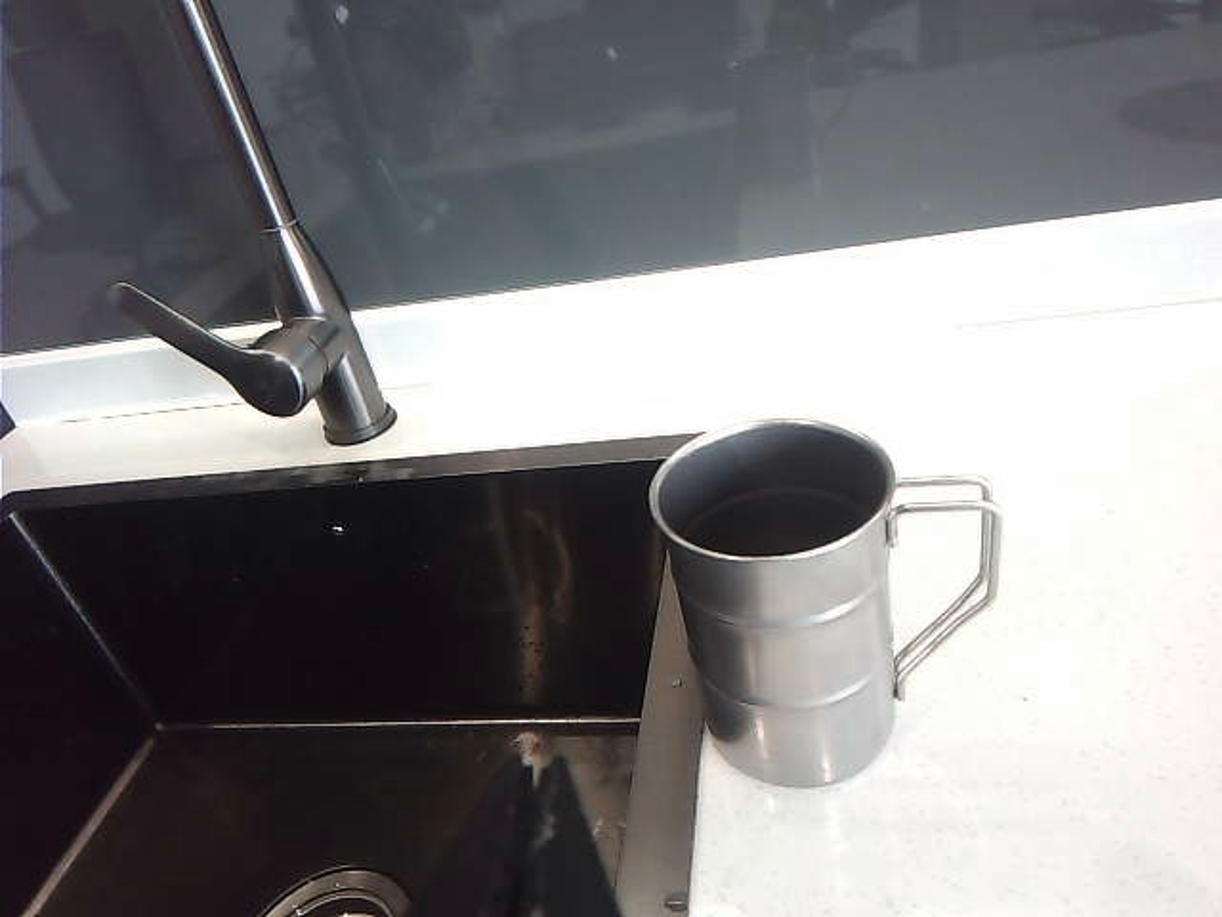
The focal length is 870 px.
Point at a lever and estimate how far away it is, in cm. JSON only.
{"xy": [277, 373], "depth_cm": 49.0}
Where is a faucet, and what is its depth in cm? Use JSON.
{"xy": [312, 358], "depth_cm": 51.3}
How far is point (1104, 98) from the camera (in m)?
0.494
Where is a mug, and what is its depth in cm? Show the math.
Pixel: (778, 514)
Endpoints: (801, 421), (885, 738)
Size in pixels = sqrt((885 - 801)^2 + (738 - 421)^2) = 328 px
Actual size: about 11.3 cm
Depth = focal length * actual size / size in pixels = 870 * 11.3 / 328 = 30.0 cm
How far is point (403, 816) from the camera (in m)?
0.558
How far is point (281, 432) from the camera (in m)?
0.602
